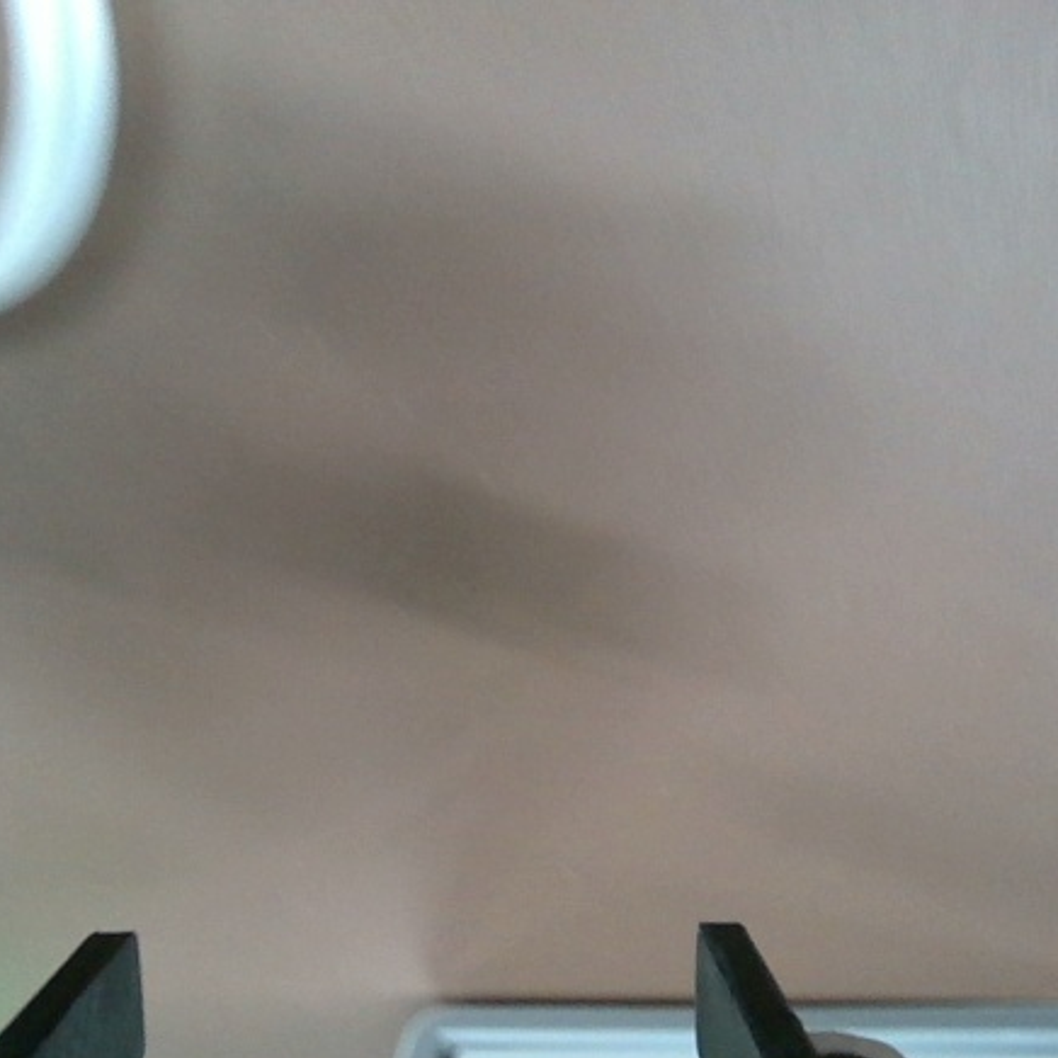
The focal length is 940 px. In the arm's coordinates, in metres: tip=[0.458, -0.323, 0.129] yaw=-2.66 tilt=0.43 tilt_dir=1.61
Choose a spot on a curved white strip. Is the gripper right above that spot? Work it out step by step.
Curved white strip: pixel (30, 219)
Spot straight below the gripper: (533, 592)
Gap right in the picture ≈ -0.132 m
Gap up in the picture ≈ 0.107 m
Picture right, in the arm's axes = (cos(yaw), sin(yaw)) = (cos(-2.66), sin(-2.66)) = (-0.886, -0.463)
Picture up, in the arm's axes = (-sin(yaw), cos(yaw)) = (0.463, -0.886)
Move = gap right × picture right + gap up × picture up = -0.132 × (-0.886, -0.463) + 0.107 × (0.463, -0.886) = (0.166, -0.034) m
Target = tip + move = (0.458, -0.323) + (0.166, -0.034) = (0.624, -0.357) m
Length of the move = √(0.166² + (-0.034)²) = 0.169 m
Lined up (within 0.02 m)? 0.169 ≥ 0.02, so no
